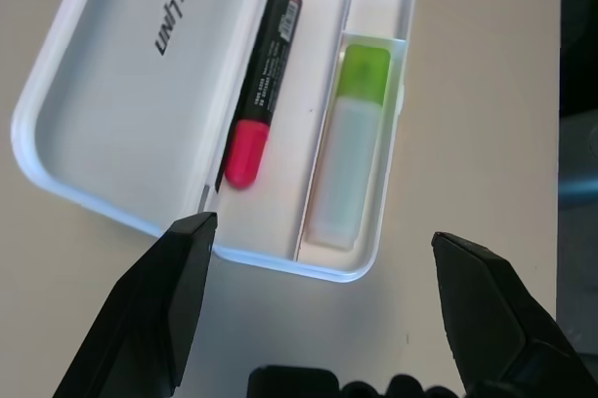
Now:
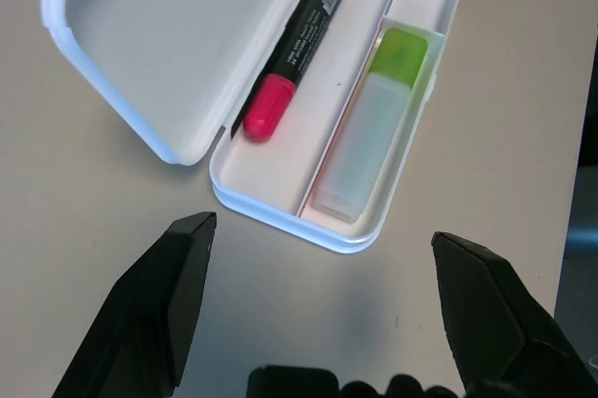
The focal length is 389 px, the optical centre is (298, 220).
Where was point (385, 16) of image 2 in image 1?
[344, 30]
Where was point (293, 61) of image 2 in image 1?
[261, 103]
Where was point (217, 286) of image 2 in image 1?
[233, 337]
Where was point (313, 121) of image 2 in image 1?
[292, 156]
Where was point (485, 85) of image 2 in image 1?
[454, 82]
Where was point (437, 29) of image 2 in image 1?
[397, 35]
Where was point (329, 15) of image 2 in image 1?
[288, 41]
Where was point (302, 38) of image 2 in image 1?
[265, 76]
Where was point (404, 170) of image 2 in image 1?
[388, 187]
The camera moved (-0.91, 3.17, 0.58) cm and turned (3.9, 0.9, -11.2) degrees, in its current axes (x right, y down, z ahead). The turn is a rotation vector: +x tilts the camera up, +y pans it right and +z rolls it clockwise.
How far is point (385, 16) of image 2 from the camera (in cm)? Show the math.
Same point in image 1: (344, 30)
Lens distortion: small
Corrected for the turn = (344, 30) rotated by (-3.9, -0.9, 11.2) degrees = (369, 73)
Parallax in y = 73 - 16 = 57 px
Pixels from centre = 73 - 220 = -147 px
Depth = (focal length * move down - pixels from centre * move ahead) / parallax = (389 * 3.17 - (-147) * 0.58) / 57 = (1233.13 - (-85.26)) / 57 = 1318.39 / 57 = 23.1 cm
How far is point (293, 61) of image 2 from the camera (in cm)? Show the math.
Same point in image 1: (261, 103)
Lens distortion: small
Corrected for the turn = (261, 103) rotated by (-3.9, -0.9, 11.2) degrees = (276, 126)
Parallax in y = 126 - 61 = 65 px
Pixels from centre = 126 - 220 = -94 px
Depth = (focal length * move down - pixels from centre * move ahead) / parallax = (389 * 3.17 - (-94) * 0.58) / 65 = (1233.13 - (-54.52)) / 65 = 1287.65 / 65 = 19.8 cm
